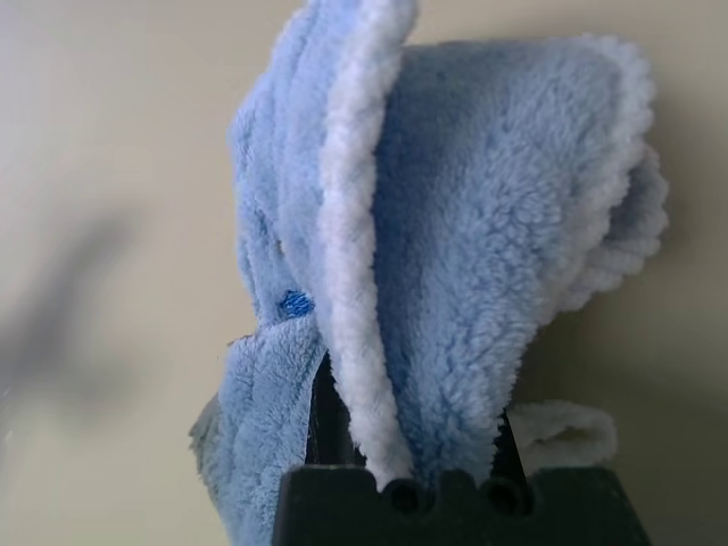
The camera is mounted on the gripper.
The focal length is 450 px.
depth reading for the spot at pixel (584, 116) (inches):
3.0
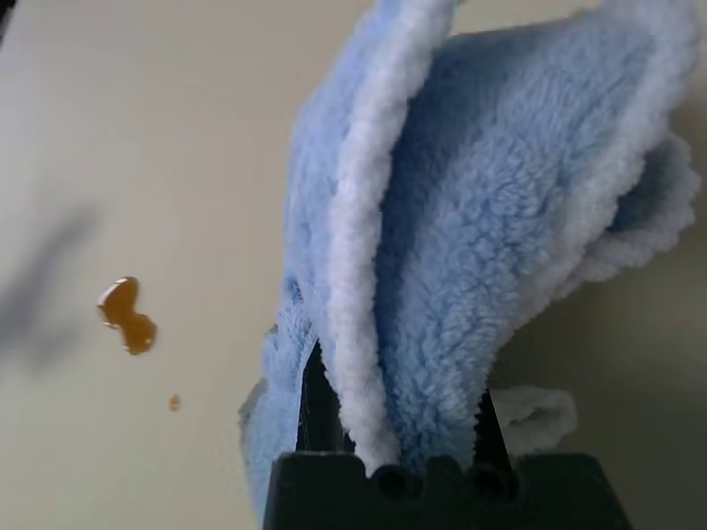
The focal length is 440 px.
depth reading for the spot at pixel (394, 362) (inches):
3.3
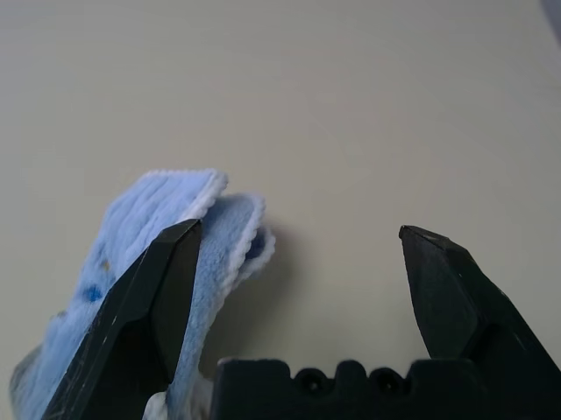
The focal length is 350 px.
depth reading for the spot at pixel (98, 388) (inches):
2.4
